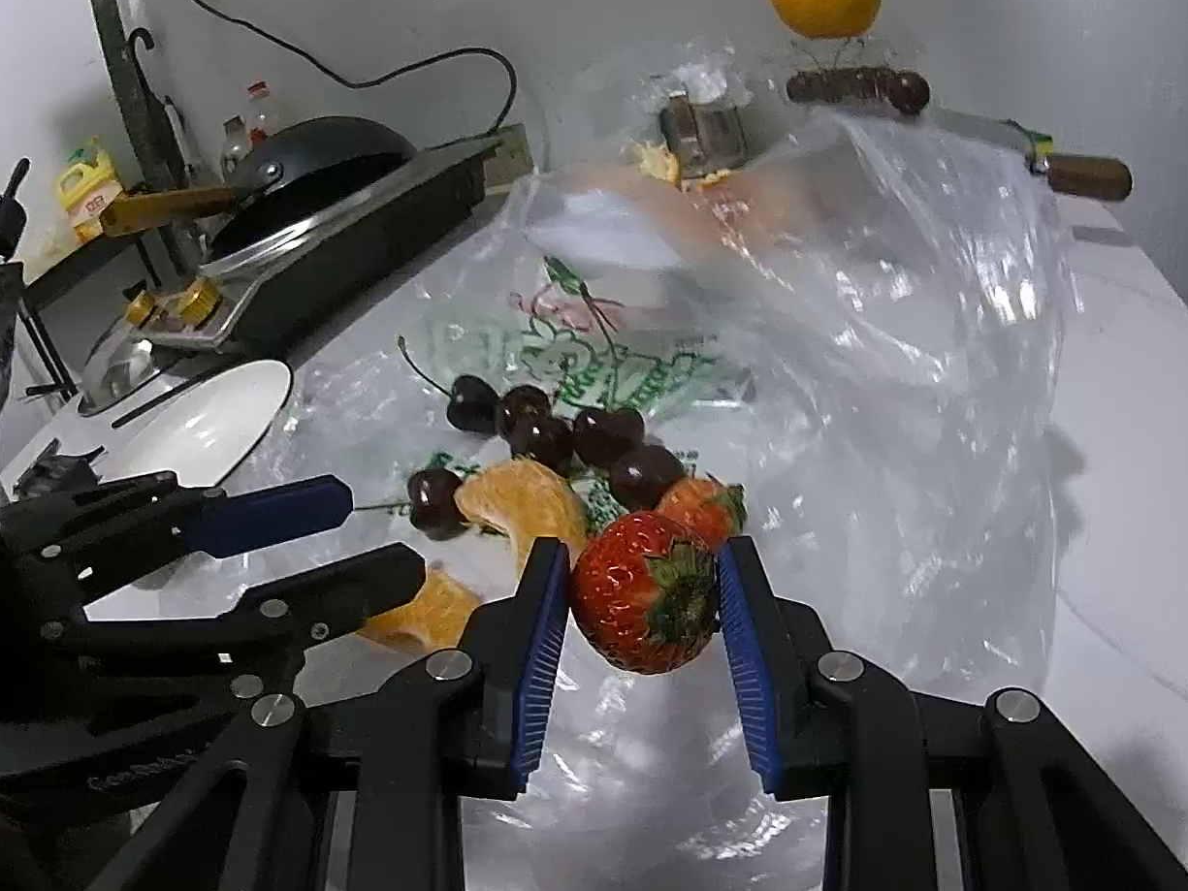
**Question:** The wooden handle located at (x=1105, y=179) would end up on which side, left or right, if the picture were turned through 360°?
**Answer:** right

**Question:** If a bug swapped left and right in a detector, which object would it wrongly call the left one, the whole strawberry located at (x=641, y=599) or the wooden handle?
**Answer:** the wooden handle

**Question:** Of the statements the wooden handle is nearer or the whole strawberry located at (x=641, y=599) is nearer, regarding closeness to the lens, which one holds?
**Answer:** the whole strawberry is nearer

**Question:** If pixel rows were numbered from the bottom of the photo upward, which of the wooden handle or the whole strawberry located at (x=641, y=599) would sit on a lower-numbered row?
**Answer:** the whole strawberry

